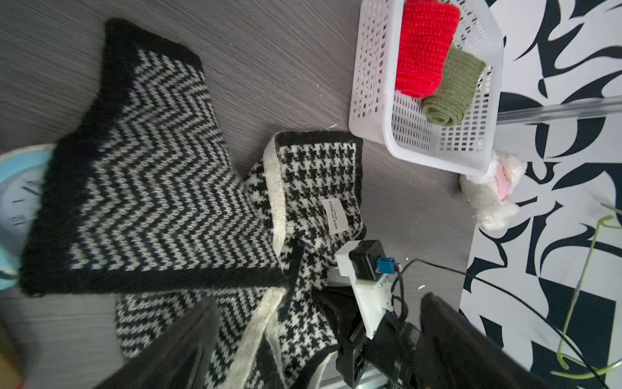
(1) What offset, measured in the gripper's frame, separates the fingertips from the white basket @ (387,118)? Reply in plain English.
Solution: Looks like 8.0 centimeters to the right, 4.5 centimeters up and 18.3 centimeters forward.
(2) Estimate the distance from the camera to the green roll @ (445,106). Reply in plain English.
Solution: Somewhere near 40.3 centimeters.
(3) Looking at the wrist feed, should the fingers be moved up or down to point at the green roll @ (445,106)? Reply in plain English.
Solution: That's a move up.
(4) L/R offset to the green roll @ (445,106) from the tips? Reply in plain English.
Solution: Approximately 24.4 centimeters to the right.
